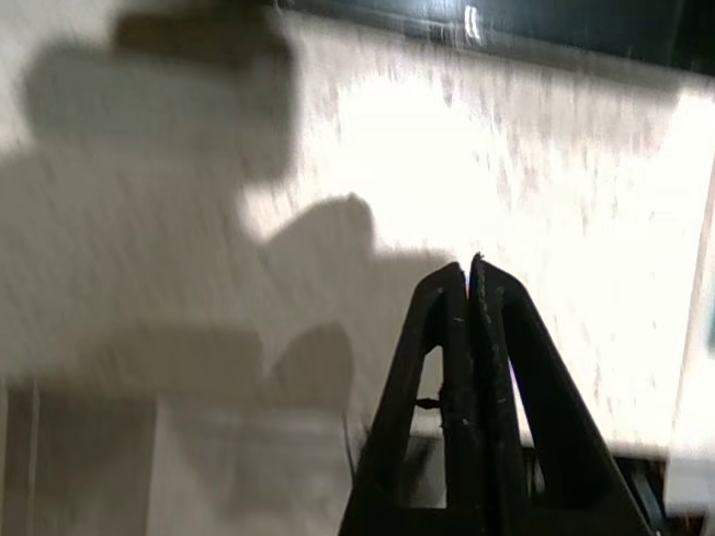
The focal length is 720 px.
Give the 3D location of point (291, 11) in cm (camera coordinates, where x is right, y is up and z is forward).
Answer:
(-1.9, 7.4, 21.3)

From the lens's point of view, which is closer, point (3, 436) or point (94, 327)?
point (94, 327)

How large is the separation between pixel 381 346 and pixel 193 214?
7.1 cm

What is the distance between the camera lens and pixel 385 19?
214mm

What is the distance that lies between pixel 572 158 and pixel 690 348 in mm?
79

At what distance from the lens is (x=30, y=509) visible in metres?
0.56

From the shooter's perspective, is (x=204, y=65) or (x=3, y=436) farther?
(x=3, y=436)

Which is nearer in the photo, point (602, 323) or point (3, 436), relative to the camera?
point (602, 323)

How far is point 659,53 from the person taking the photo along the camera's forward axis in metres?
0.21

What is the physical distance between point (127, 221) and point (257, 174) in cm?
4.1

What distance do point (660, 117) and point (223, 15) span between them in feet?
0.45

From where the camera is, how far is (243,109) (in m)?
0.22

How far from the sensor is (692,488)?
24.5 cm

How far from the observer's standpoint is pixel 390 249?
226mm

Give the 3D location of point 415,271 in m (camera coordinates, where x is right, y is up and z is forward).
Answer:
(0.019, -0.001, 0.227)

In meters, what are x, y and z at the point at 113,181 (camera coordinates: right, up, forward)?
(-0.072, 0.025, 0.219)

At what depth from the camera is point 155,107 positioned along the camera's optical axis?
216 millimetres

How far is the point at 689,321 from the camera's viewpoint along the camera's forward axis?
23.6 centimetres

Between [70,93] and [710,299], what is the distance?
0.21 metres

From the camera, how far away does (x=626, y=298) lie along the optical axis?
0.23 m
